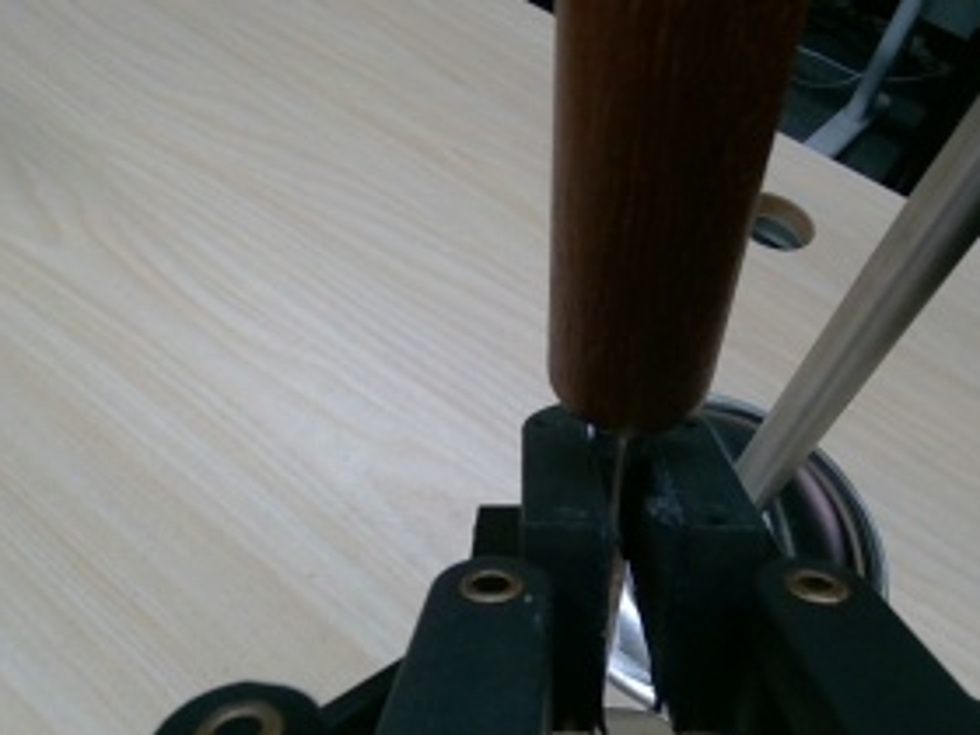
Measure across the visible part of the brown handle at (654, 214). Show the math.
Real size ≈ 1.9 cm
Edges: (555, 211), (751, 218)
Size in the image = sqrt((751 - 555)^2 + (218 - 211)^2) = 196 px
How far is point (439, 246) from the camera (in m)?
0.395
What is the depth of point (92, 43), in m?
0.454
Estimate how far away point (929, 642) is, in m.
0.304
